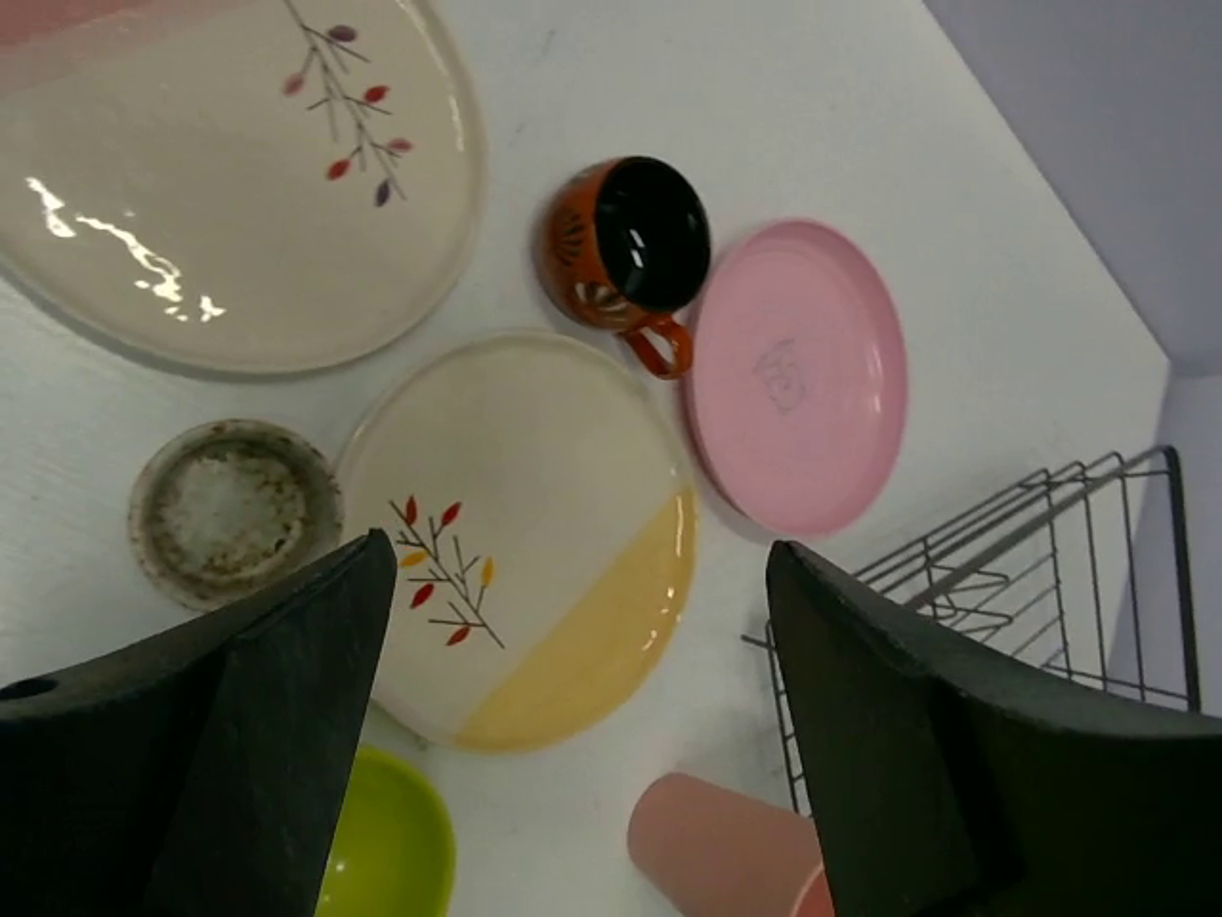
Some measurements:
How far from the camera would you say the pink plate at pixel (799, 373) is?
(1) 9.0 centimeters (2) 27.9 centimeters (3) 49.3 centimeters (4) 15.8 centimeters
3
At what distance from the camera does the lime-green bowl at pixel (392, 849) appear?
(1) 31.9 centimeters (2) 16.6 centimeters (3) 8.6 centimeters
1
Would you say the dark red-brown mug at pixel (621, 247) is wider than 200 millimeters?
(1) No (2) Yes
1
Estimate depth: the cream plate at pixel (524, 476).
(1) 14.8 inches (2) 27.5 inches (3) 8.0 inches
1
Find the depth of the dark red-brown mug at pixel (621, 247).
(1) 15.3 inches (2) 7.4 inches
1
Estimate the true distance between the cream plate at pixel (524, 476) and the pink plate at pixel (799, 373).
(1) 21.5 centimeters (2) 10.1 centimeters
1
